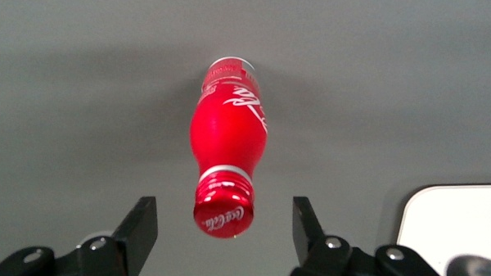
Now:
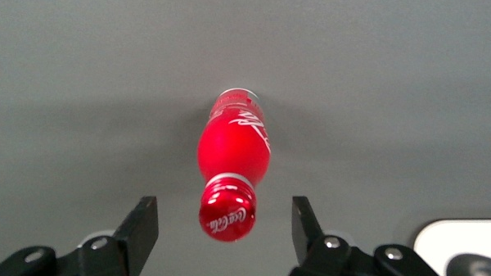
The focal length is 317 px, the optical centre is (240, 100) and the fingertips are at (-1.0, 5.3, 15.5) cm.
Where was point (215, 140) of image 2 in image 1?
[209, 124]
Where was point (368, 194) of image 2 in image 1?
[363, 163]
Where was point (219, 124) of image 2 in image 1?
[213, 104]
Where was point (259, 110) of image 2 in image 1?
[255, 82]
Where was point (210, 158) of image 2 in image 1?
[204, 146]
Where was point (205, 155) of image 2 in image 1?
[198, 141]
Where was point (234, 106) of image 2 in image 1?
[228, 81]
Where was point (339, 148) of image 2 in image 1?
[336, 118]
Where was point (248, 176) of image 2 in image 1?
[245, 166]
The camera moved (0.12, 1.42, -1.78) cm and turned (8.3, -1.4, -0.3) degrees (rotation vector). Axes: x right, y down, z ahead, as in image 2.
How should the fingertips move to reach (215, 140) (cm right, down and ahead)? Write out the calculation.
Same point in image 1: (209, 124)
Lens distortion: small
Corrected for the turn = (209, 124) rotated by (-8.3, 1.4, 0.3) degrees = (216, 171)
Disparity in y = 171 - 140 = 31 px
Pixels from centre = 171 - 100 = 71 px
Depth = (focal length * move down - pixels from centre * move ahead) / disparity = (317 * 1.42 - 71 * (-1.78)) / 31 = (450.14 - (-126.38)) / 31 = 576.52 / 31 = 18.6 cm
Right of the camera = (x - centre x) * depth / focal length = (215 - 240) * 18.6 / 317 = -1.5 cm
Down from the camera = (y - centre y) * depth / focal length = (140 - 100) * 18.6 / 317 = 2.3 cm
Offset = (right, down, depth) - fingertips = (-1.5, 2.3, 18.6) - (-1.0, 5.3, 15.5) = (-0.5, -3.0, 3.1) cm
Would the fingertips close on that exact spot? no
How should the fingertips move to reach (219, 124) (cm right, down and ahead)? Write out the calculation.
Same point in image 1: (213, 104)
Lens distortion: small
Corrected for the turn = (213, 104) rotated by (-8.3, 1.4, 0.3) degrees = (220, 150)
Disparity in y = 150 - 124 = 26 px
Pixels from centre = 150 - 100 = 50 px
Depth = (focal length * move down - pixels from centre * move ahead) / disparity = (317 * 1.42 - 50 * (-1.78)) / 26 = (450.14 - (-89)) / 26 = 539.14 / 26 = 20.7 cm
Right of the camera = (x - centre x) * depth / focal length = (219 - 240) * 20.7 / 317 = -1.4 cm
Down from the camera = (y - centre y) * depth / focal length = (124 - 100) * 20.7 / 317 = 1.6 cm
Offset = (right, down, depth) - fingertips = (-1.4, 1.6, 20.7) - (-1.0, 5.3, 15.5) = (-0.4, -3.7, 5.2) cm
Would the fingertips close on that exact spot? no
